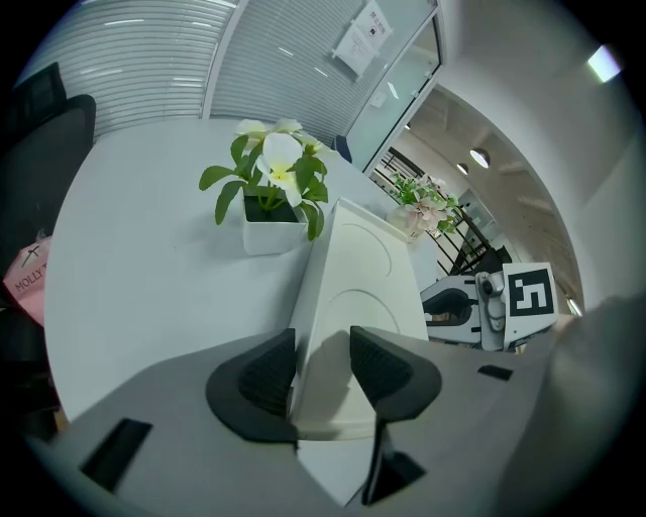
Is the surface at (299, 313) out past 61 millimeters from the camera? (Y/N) Y
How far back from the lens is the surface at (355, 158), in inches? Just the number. 61.5
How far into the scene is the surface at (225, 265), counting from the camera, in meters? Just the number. 0.162
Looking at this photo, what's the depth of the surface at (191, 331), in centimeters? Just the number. 10.9
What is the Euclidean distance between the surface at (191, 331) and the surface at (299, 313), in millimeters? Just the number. 108
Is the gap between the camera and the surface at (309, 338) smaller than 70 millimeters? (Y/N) N
